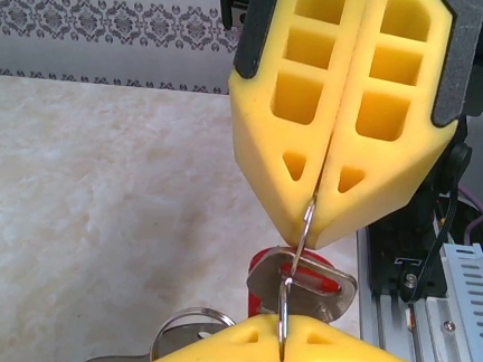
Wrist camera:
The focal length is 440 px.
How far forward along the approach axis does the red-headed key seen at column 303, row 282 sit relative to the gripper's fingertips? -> 11 mm
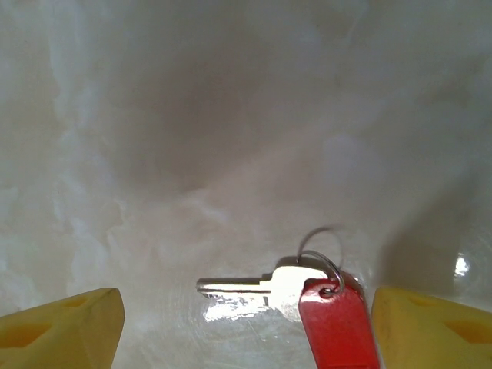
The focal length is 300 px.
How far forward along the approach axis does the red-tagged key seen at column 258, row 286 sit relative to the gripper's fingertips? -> 18 mm
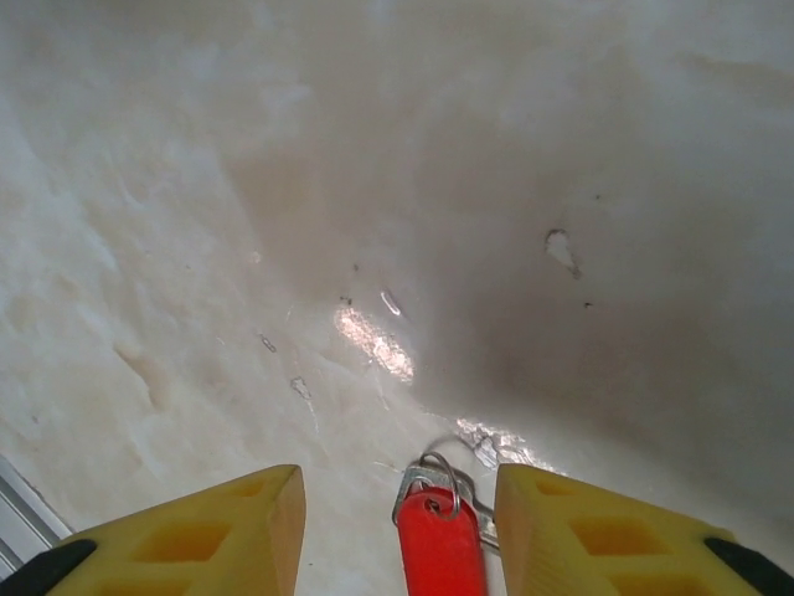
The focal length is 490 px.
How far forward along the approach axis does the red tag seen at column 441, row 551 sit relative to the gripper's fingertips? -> 19 mm
